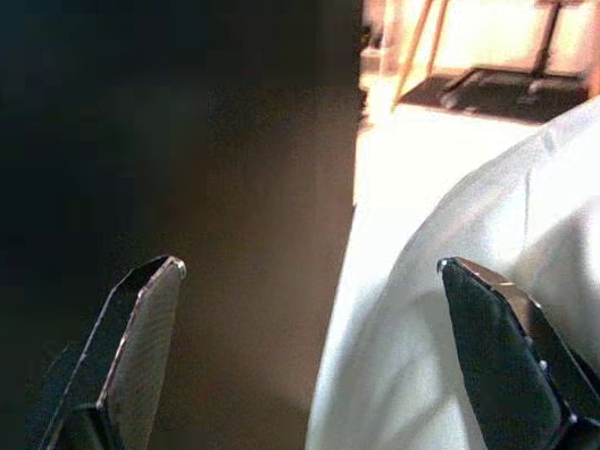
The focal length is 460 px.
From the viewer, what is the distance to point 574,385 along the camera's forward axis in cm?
7.1

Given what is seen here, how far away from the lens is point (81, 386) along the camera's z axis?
6.7 cm

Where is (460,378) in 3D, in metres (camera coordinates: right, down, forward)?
(0.037, 0.036, 0.110)

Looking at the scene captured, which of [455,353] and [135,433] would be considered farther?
[455,353]

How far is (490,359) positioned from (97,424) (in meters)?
0.069

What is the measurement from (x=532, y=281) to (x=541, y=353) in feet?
0.092

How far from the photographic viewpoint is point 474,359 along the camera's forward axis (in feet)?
0.316

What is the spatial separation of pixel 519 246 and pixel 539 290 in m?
0.033

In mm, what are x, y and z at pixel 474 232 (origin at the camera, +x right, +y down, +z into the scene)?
(43, 2, 117)

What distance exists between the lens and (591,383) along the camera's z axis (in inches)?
2.85

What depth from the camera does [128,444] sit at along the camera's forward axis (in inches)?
2.93

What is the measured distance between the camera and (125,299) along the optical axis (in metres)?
0.083

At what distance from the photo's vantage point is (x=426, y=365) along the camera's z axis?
13.5 cm

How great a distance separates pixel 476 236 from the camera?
0.380 feet

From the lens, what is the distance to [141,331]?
8.0 cm

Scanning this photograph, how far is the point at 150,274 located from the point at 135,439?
0.030m

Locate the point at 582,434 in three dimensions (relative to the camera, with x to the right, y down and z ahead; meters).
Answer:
(0.040, 0.029, 0.067)

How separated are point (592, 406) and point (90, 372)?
0.241 ft

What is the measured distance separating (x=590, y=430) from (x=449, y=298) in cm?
4.3
